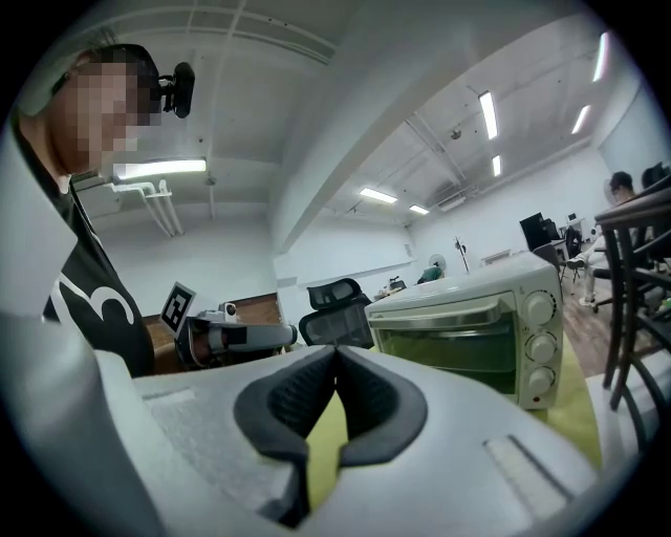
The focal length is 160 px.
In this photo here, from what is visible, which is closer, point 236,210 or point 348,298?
point 348,298

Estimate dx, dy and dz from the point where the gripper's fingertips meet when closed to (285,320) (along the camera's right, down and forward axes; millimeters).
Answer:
(-945, 943, 2666)

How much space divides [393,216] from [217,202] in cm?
512.2

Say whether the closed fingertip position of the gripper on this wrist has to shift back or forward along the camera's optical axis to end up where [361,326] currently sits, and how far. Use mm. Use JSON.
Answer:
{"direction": "forward", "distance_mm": 810}

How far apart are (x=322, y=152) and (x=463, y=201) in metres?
5.507

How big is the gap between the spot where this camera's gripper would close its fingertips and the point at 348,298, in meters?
0.891

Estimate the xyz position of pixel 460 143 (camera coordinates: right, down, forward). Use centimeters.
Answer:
(291.1, -291.2, 255.1)

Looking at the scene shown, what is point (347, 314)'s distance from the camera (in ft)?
3.081

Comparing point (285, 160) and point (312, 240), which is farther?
point (312, 240)

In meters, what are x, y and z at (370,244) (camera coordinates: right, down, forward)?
(0.991, -0.646, 4.551)

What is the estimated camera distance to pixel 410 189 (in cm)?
418.5

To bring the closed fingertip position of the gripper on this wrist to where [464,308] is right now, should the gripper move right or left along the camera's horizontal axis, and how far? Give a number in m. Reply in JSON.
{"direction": "right", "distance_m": 0.229}

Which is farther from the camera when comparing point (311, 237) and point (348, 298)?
point (311, 237)

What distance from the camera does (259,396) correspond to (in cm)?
4.6

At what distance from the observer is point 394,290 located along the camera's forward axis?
4547mm

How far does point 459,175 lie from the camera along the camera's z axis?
3761 millimetres

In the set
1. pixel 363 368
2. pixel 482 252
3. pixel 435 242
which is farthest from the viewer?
pixel 435 242

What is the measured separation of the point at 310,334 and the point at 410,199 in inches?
199.83

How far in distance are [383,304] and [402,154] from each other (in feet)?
12.005

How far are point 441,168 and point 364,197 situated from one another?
2.376m

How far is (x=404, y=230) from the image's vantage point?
5831mm

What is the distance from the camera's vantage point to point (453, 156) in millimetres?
3019

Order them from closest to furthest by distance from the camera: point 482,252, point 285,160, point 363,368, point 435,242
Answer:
point 363,368 < point 285,160 < point 482,252 < point 435,242

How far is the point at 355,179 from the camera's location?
127.86 inches

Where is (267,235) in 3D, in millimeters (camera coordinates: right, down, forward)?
(-1439, -655, 3102)

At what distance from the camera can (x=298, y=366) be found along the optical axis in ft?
0.250

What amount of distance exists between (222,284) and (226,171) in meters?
1.912
